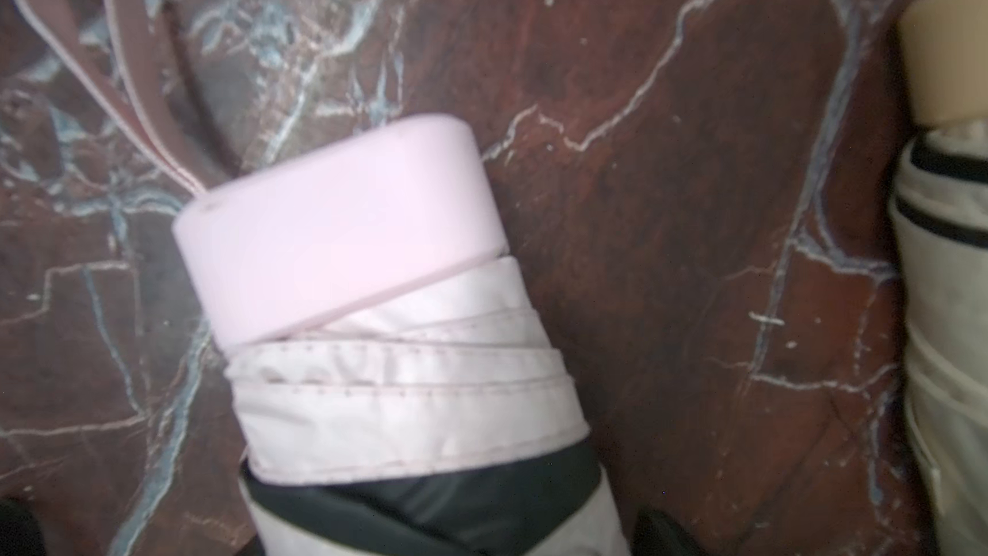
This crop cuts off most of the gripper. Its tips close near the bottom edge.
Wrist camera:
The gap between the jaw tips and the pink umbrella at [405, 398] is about 5.3 cm.
